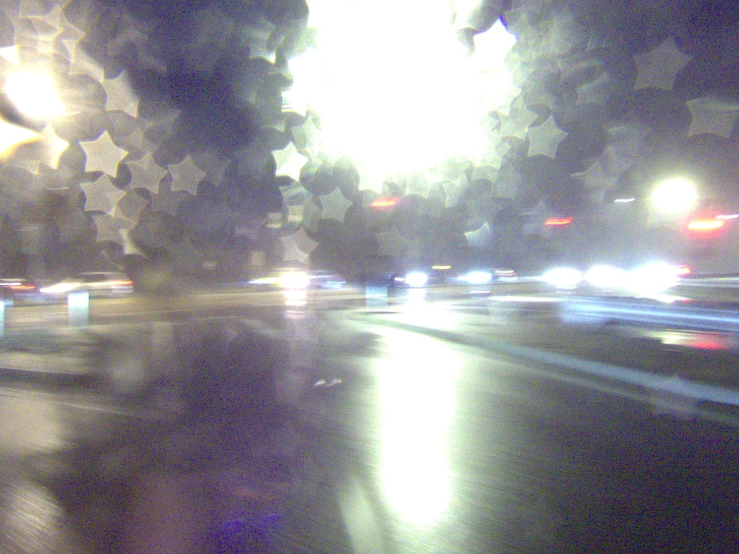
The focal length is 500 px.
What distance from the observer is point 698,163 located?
24.2 m

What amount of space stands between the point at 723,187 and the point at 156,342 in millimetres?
25347

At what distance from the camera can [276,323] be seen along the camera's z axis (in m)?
14.5

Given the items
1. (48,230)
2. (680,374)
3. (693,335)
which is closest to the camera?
(680,374)

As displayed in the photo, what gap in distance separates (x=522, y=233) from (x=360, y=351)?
50.8 feet

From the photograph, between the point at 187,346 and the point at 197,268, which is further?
the point at 197,268

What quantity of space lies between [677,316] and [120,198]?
165 feet

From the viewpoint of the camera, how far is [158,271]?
4752 centimetres

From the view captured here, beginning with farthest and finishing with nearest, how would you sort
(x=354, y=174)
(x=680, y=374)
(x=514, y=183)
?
(x=514, y=183) → (x=354, y=174) → (x=680, y=374)

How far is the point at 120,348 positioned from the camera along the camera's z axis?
29.7ft

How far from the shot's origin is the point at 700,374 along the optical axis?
5818mm

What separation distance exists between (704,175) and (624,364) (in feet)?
73.2

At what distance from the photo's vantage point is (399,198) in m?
15.5

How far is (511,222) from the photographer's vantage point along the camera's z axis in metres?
22.5

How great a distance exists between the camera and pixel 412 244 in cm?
3597

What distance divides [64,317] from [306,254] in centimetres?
3820

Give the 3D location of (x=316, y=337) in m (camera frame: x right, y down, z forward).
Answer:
(-1.18, 1.30, 10.87)

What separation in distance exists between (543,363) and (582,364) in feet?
3.90

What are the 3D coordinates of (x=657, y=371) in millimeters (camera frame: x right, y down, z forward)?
(3357, 1075, 6064)

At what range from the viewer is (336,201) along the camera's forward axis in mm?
56651

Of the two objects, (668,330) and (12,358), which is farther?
(12,358)

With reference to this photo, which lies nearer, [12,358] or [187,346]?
[12,358]

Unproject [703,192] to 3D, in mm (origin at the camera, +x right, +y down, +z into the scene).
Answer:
(15544, -3842, 24342)
